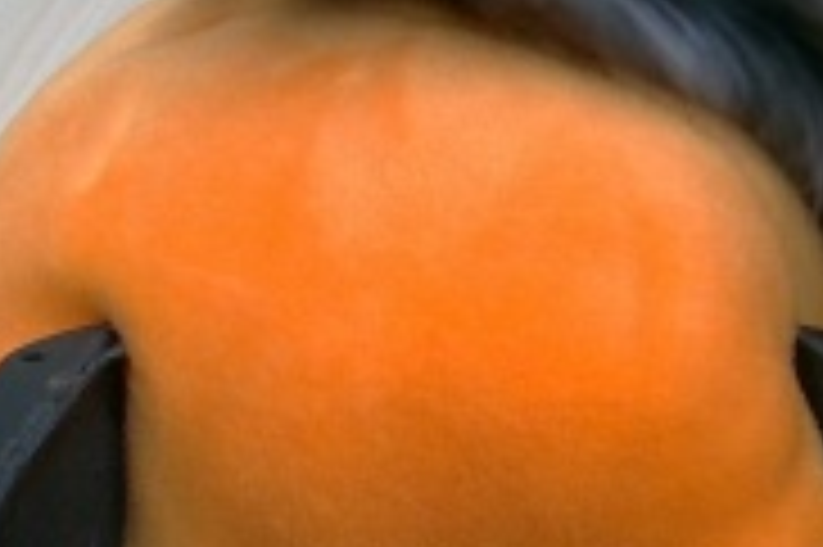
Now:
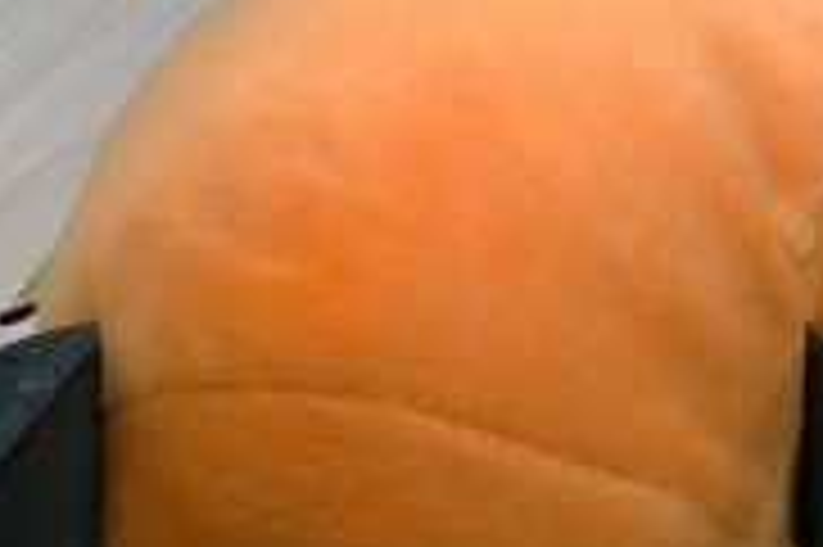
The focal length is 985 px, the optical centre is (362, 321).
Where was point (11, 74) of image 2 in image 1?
out of view
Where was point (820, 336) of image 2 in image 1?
on the gripper
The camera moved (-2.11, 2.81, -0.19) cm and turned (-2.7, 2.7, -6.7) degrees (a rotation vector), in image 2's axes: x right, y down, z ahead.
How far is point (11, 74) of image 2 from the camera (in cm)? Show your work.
In image 1: out of view, so can't triangulate
Estimated depth ≈ 27.3 cm
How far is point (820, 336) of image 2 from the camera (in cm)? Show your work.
In image 1: it moves with the camera, so can't triangulate
Estimated depth ≈ 8.9 cm
